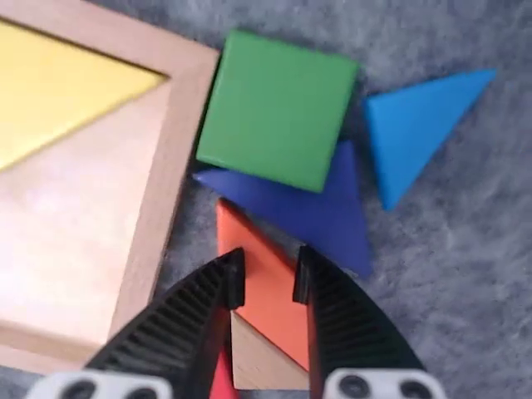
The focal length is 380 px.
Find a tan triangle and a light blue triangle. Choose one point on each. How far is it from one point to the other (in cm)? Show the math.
Tan triangle: at (262, 362), depth ≈ 13.9 cm
Light blue triangle: at (411, 125), depth ≈ 10.3 cm
Difference in the image plane ≈ 9.0 cm
Depth difference = 13.9 - 10.3 = 3.6 cm
Straight-line distance = sqrt(difference in the image plane^2 + depth difference^2) = sqrt(9.0^2 + 3.6^2) = 9.7 cm
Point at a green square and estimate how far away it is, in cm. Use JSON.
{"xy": [278, 109], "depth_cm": 9.7}
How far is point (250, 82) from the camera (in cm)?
9.7
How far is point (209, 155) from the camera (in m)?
0.10
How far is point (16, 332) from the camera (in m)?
0.13
